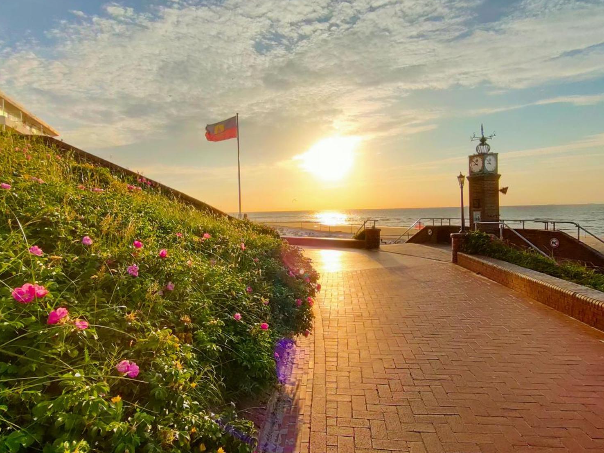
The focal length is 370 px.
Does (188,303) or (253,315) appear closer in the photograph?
(188,303)

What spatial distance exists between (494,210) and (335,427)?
63.2 ft

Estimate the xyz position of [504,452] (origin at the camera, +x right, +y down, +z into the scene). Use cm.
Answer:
(142, 158, 255)

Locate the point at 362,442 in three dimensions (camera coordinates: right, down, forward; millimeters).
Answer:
(451, 1590, 2727)

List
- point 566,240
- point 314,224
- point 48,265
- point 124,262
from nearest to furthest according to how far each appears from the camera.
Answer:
point 48,265 < point 124,262 < point 566,240 < point 314,224

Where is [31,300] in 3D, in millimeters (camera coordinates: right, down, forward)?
(-1291, 356, 1833)

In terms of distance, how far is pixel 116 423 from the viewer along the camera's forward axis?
60.9 inches

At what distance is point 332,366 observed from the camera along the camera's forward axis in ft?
13.3

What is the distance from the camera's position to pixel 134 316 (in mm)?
2239

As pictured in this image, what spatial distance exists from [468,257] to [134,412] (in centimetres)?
953

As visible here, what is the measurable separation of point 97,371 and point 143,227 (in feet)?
6.63

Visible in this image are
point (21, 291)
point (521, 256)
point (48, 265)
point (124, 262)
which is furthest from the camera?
point (521, 256)

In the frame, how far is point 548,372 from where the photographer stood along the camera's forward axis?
3.71 m

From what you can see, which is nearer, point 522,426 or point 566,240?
point 522,426

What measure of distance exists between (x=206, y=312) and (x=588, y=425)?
3068 mm

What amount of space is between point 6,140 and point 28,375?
3.69 metres

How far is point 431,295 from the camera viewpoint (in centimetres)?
704

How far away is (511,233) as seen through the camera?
16.6 m

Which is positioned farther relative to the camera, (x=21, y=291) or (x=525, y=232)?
(x=525, y=232)

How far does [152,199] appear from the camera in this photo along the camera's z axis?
5455mm

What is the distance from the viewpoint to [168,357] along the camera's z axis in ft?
6.82

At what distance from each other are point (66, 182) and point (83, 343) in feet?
9.14

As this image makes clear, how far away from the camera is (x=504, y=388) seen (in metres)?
3.40
